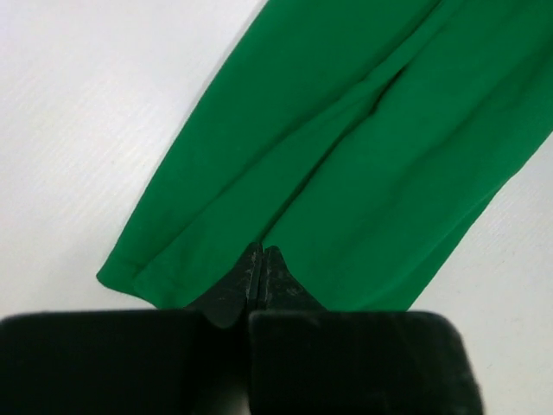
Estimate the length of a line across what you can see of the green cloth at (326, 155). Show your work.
Real span ≈ 24.4 cm
Opposite edges: (167, 155), (530, 155)
Span in pixels = 530 - 167 = 363 px
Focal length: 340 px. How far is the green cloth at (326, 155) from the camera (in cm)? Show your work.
Depth = focal length · real span / span in pixels = 340 · 24.4 / 363 = 22.9 cm
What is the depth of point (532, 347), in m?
0.27
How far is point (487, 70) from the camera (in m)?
0.22
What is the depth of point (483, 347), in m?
0.27
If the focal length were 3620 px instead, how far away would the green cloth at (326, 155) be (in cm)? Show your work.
Depth = focal length · real span / span in pixels = 3620 · 24.4 / 363 = 243.3 cm
